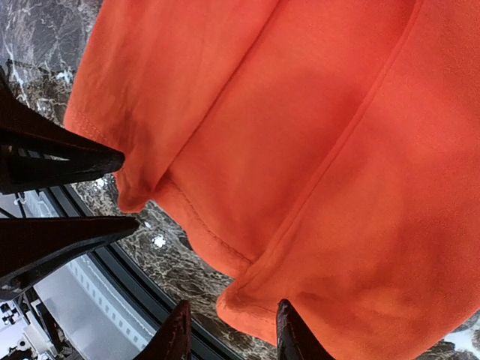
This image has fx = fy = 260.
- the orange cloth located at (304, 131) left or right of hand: Right
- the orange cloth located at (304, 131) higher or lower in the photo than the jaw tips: Higher
